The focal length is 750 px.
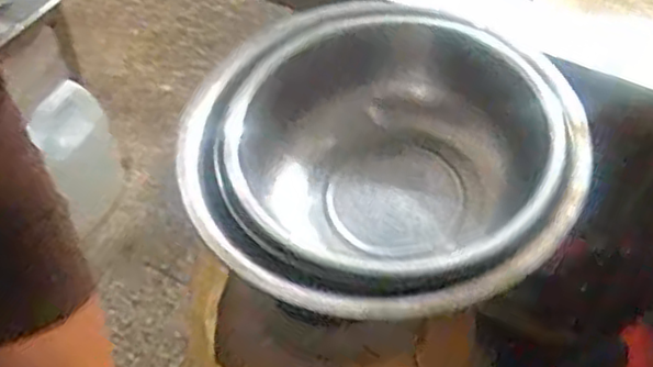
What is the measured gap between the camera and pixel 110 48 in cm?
177.8

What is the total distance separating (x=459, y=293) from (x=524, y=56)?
0.803ft

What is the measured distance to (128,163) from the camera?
5.182 feet

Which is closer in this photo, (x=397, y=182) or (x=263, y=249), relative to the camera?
(x=263, y=249)

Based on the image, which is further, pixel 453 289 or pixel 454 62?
pixel 454 62

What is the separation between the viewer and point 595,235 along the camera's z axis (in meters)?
0.79

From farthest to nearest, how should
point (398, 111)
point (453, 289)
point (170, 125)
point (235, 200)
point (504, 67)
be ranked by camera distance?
point (170, 125), point (398, 111), point (504, 67), point (235, 200), point (453, 289)

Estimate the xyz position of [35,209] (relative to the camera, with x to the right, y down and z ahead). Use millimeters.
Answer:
(-160, 14, 432)

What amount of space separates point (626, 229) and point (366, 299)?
0.39 meters

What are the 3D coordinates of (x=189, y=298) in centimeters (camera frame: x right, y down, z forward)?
(-25.3, 21.3, 143.8)

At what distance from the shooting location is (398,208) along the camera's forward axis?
0.67 m

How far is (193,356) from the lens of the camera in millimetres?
1388

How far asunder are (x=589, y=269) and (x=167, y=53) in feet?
4.03

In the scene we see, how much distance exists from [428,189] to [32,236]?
0.37 meters

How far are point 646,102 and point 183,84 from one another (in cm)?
124.2

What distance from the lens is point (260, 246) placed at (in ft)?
1.83

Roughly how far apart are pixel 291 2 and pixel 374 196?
23.1 cm

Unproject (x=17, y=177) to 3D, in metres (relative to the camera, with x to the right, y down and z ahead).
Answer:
(-0.168, -0.004, 0.428)

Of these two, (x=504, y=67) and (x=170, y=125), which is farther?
(x=170, y=125)

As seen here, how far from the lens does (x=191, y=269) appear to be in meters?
1.47

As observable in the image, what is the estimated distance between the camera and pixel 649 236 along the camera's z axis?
0.77m

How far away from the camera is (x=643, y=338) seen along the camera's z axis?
0.85m

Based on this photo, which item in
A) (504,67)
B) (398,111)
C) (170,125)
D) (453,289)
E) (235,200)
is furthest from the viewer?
(170,125)
